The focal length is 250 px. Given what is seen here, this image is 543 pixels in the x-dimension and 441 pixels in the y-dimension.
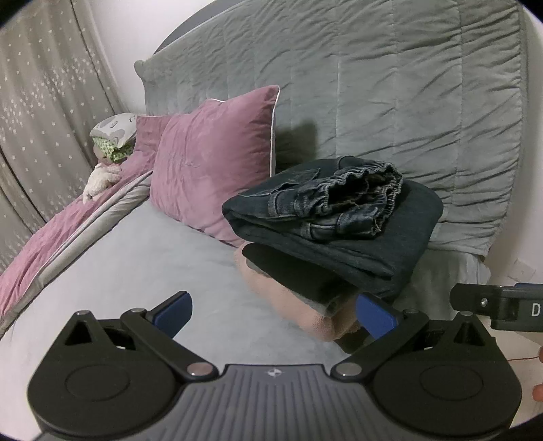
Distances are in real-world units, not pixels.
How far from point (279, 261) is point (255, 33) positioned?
2.118 feet

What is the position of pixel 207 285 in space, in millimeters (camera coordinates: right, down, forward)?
(-162, 126, 602)

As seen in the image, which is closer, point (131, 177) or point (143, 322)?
point (143, 322)

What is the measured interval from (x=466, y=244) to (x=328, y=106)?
43.2cm

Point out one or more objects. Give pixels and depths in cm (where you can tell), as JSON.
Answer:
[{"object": "starred curtain", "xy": [40, 101]}, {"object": "soft toy", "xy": [101, 176], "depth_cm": 99.5}, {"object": "mauve blanket", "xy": [68, 231], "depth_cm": 86.3}, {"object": "quilted grey headboard cover", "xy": [390, 84], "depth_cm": 39.5}, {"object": "black garment", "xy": [291, 274], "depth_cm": 30.3}]

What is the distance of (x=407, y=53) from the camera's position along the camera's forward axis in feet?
1.103

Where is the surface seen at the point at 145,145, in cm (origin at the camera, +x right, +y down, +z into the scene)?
(-70.5, -49.2, 121.1)

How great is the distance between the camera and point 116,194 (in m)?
0.950

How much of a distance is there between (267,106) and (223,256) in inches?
15.28

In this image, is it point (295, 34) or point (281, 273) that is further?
point (295, 34)

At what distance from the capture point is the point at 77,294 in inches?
27.27

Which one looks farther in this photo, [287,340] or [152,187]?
[152,187]

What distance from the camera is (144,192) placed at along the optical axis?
1005 mm

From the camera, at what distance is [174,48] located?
0.837 meters

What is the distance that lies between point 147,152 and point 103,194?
361mm

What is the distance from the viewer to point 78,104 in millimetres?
1559

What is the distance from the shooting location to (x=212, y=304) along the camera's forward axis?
1.834ft

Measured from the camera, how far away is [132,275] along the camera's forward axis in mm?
691
